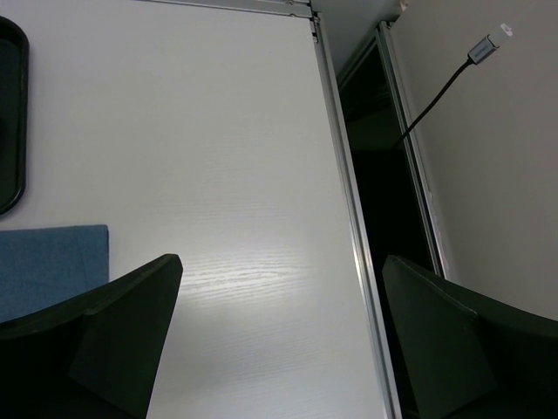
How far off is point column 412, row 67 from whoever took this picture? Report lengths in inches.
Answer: I'd estimate 24.4 in.
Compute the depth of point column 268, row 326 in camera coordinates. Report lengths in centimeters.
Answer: Roughly 41.4 cm from the viewpoint.
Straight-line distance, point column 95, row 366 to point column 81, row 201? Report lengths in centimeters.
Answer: I'd say 35.5 cm.
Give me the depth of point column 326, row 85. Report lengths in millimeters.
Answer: I'd say 546 mm.
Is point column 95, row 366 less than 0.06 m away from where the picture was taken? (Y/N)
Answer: N
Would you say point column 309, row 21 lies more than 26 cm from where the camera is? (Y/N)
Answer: Y
